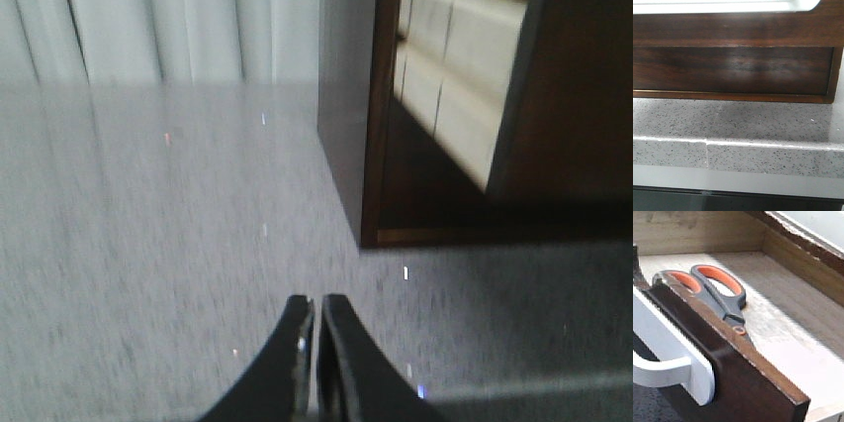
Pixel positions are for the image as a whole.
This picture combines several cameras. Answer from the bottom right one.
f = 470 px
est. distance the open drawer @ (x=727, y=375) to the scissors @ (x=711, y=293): 177 millimeters
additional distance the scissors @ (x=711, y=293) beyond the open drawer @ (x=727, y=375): 169 millimeters
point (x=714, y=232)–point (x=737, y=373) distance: 300 millimeters
